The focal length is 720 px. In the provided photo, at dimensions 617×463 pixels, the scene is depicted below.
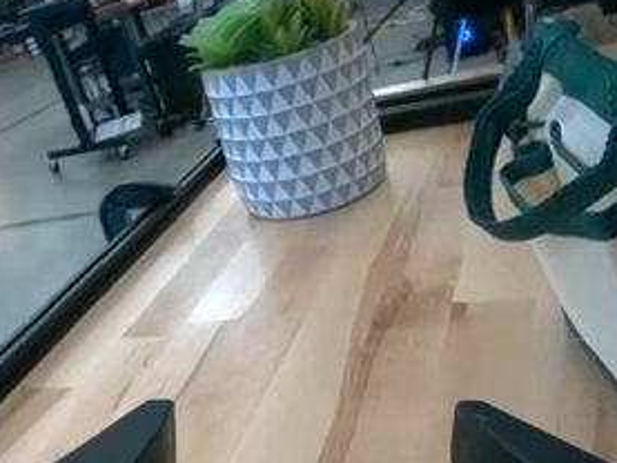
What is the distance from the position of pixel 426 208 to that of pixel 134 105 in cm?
460.9

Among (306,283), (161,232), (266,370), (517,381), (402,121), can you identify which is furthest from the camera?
(402,121)

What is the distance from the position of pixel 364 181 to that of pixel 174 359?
23.2 cm

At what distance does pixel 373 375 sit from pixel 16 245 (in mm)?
3383

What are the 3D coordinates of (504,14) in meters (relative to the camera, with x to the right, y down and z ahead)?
(0.071, -0.079, 0.279)

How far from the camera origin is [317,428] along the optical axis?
0.34 meters

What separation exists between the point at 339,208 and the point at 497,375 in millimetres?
262

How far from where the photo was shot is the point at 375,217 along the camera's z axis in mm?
549

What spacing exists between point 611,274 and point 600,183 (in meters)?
0.04

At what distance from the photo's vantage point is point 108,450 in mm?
82

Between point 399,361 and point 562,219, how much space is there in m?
0.17

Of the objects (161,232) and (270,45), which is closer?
(270,45)

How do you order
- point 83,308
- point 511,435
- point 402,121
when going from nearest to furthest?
point 511,435, point 83,308, point 402,121

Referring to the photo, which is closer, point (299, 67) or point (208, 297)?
point (208, 297)

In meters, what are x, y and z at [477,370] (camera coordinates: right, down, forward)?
(0.081, 0.068, 0.352)

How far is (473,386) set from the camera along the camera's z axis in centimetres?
34.2

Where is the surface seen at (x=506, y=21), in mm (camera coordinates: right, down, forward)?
(73, -78, 284)

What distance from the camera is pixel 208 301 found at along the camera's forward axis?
19.41 inches

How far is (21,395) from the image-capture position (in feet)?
1.44

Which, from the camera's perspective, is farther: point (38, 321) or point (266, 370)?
point (38, 321)

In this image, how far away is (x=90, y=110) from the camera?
478.6 centimetres

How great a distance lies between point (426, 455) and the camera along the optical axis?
0.31 m

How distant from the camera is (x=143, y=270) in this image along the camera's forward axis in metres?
0.57
